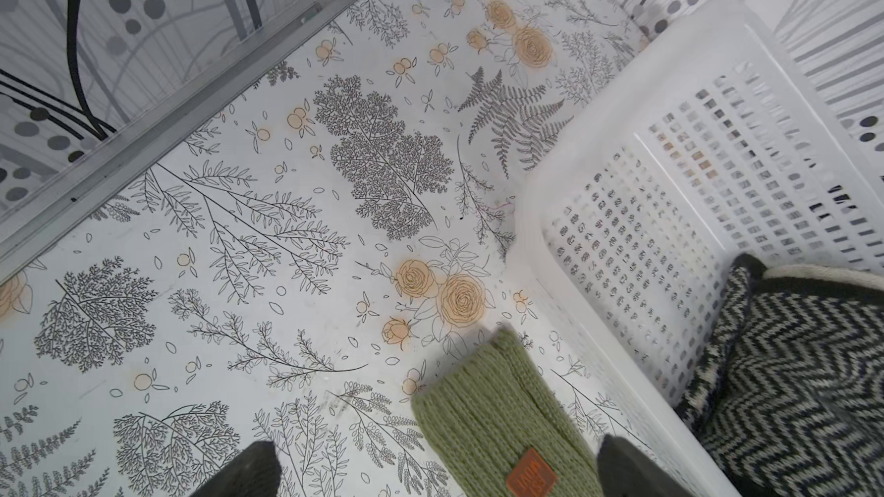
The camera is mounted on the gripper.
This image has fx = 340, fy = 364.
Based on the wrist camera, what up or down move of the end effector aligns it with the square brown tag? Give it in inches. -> down 6.3 inches
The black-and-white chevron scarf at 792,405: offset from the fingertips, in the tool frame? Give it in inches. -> right 9.9 inches, down 3.9 inches and forward 4.1 inches
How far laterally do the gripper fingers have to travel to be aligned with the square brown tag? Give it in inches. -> right 2.9 inches
